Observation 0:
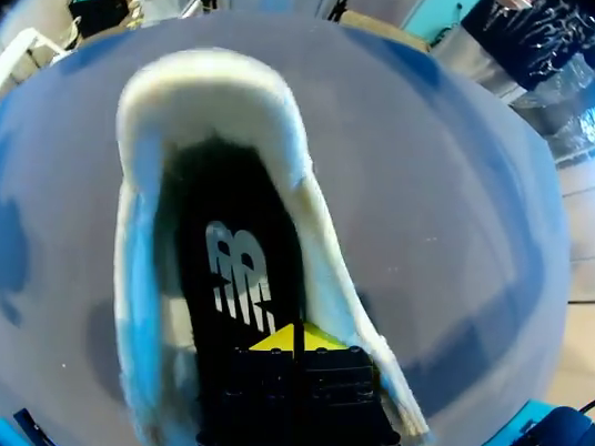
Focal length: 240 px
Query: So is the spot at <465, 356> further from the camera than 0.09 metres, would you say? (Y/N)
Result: Y
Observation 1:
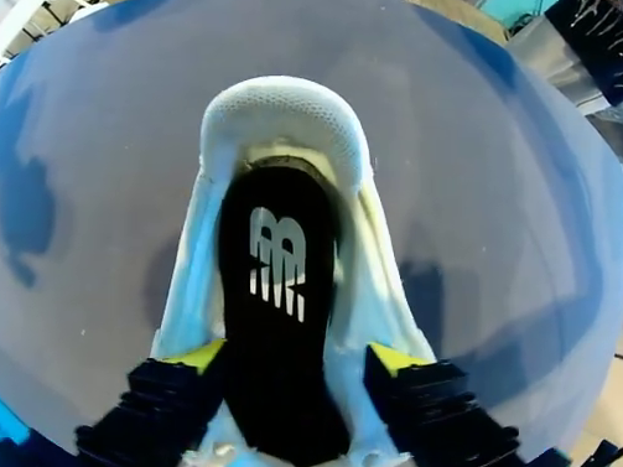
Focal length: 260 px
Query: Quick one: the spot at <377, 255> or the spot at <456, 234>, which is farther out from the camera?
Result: spot at <456, 234>
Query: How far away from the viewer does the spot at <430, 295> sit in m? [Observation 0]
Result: 0.173
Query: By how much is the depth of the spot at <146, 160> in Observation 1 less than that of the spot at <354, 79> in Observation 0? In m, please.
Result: 0.035
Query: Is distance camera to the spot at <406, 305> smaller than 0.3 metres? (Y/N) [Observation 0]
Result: Y
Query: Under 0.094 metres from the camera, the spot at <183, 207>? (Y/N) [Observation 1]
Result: N
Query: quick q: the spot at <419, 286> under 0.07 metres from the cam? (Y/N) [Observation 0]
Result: N
